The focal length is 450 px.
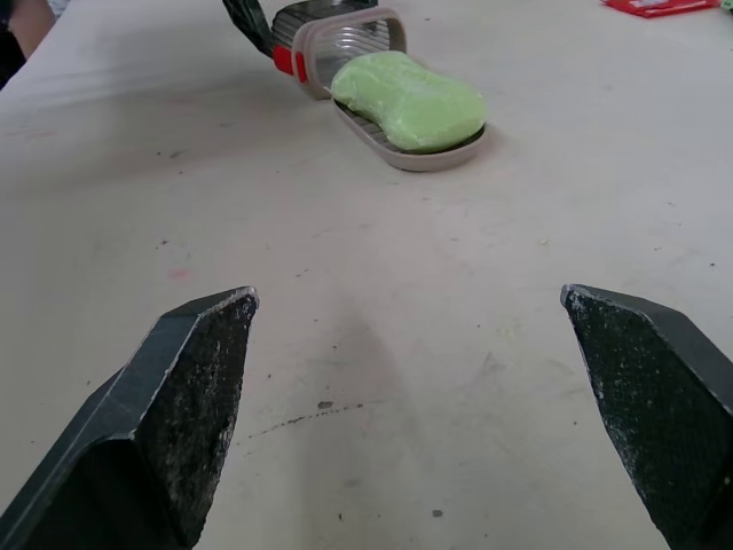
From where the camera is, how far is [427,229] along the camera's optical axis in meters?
0.185

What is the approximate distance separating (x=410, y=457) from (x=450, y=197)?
120mm

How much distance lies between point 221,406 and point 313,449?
0.045 metres

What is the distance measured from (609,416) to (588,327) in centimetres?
1.8

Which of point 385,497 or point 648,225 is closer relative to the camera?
point 385,497

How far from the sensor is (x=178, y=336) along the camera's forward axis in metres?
0.070

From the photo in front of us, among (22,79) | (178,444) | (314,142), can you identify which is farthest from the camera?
(22,79)

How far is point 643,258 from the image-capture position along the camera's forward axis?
0.533 ft

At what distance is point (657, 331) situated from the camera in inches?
2.78

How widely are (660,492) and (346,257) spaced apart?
0.126m

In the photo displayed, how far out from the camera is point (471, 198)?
0.646 feet

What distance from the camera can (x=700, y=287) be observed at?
15.0cm

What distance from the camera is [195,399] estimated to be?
0.070m

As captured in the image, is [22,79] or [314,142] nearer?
[314,142]

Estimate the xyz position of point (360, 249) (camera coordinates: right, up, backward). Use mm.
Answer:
(-3, 11, -179)

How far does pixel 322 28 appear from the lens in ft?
0.827

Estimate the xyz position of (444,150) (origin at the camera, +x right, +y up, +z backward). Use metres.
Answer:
(0.036, 0.060, -0.213)

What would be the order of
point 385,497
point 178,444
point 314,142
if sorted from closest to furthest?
point 178,444, point 385,497, point 314,142

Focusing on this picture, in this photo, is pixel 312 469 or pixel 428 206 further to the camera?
pixel 428 206

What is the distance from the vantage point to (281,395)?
131 millimetres

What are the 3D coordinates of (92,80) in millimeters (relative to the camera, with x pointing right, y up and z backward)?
(-207, 146, -333)

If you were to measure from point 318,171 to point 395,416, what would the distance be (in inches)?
5.49

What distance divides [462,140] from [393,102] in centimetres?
3.8
